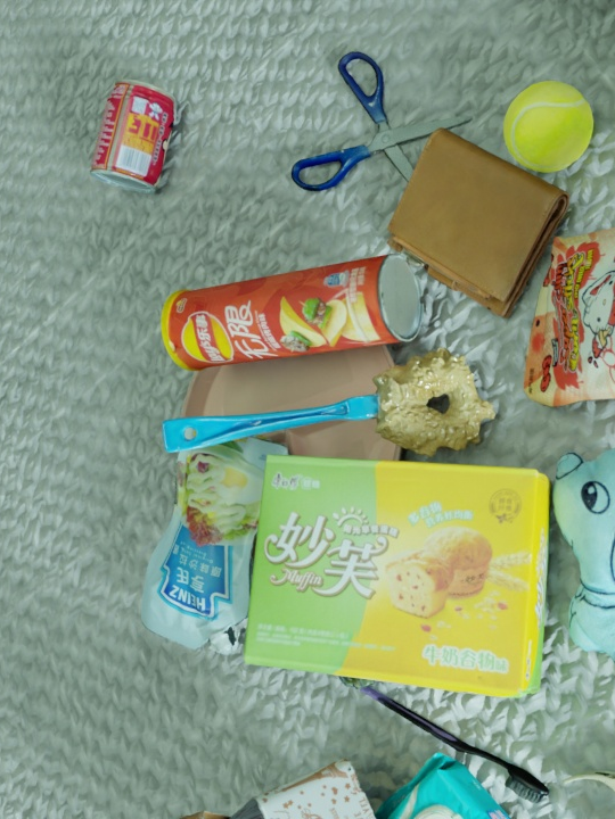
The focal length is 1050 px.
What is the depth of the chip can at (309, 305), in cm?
84.5
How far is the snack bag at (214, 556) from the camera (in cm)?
88.0
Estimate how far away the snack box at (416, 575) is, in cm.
76.4
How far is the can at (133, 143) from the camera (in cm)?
101.0
